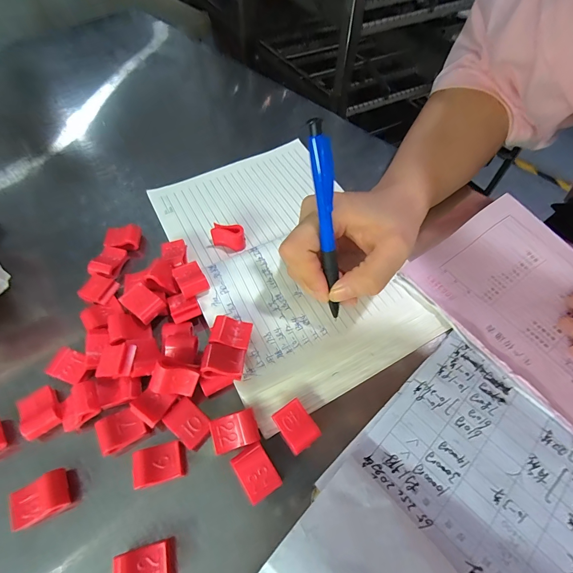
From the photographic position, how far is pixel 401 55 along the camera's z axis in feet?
2.34

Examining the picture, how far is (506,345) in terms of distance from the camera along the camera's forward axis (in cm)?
23.4

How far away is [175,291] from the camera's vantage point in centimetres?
24.9

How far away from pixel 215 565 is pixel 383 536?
0.09 m

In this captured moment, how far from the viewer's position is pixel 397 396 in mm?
220

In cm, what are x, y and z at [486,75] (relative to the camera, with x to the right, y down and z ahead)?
(18.3, -19.2, 29.6)

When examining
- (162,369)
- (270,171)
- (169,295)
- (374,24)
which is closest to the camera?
(162,369)

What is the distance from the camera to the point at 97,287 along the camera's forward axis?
0.24 m

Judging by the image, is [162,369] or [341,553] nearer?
[341,553]

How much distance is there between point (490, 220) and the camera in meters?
0.27

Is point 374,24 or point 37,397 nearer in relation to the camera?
point 37,397

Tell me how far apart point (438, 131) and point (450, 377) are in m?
0.21

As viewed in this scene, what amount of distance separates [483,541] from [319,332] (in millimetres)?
149

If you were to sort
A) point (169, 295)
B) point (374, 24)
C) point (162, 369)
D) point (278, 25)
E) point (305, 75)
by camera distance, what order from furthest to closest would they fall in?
point (278, 25), point (305, 75), point (374, 24), point (169, 295), point (162, 369)

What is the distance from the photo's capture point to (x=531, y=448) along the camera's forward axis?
20.3 centimetres

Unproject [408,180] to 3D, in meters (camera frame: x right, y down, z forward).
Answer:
(0.098, -0.085, 0.259)

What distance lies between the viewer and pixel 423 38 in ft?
2.34

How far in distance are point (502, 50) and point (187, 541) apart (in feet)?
1.31

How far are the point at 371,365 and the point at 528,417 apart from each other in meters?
0.10

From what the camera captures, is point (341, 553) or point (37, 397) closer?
point (341, 553)

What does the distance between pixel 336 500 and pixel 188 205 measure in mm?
265

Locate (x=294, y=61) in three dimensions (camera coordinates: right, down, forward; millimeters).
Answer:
(18, -490, 707)

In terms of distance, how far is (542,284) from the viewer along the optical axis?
264mm
